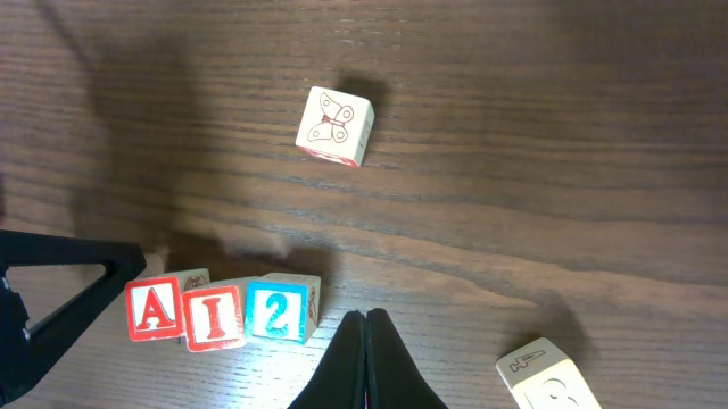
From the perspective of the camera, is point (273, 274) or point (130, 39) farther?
point (130, 39)

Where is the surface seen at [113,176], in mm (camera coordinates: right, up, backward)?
(-150, 16, -222)

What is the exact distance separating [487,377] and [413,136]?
13.3cm

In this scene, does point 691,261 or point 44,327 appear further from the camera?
point 691,261

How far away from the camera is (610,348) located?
185mm

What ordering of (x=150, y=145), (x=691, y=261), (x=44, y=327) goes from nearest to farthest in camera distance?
1. (x=44, y=327)
2. (x=691, y=261)
3. (x=150, y=145)

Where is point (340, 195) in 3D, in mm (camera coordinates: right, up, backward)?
(-11, 4, -205)

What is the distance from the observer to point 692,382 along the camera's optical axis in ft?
0.59

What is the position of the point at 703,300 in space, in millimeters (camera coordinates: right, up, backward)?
(170, -48, -181)

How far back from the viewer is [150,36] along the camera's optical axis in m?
0.22

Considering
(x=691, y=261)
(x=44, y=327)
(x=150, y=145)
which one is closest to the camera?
(x=44, y=327)

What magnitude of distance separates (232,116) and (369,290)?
12.7 centimetres

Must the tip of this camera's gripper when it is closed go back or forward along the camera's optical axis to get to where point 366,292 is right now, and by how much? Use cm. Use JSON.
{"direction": "forward", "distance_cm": 10.6}

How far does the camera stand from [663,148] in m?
0.19

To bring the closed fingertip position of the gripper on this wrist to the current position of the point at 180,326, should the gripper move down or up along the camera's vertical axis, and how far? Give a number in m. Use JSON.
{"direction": "down", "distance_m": 0.026}

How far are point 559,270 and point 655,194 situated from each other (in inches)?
2.44

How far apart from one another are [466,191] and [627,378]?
0.12 m

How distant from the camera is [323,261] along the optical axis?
0.20 m

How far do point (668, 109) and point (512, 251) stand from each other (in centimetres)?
10.8

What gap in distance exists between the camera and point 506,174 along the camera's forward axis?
0.641 ft

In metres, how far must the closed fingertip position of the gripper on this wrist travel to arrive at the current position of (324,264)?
0.11

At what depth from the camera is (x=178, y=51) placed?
0.726 feet

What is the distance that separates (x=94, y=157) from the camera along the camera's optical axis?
224mm

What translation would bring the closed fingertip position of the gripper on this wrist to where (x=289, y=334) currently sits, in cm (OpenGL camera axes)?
(-3.3, -2.7, -7.9)

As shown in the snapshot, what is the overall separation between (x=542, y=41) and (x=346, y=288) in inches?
6.70

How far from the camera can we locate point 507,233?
0.19 metres
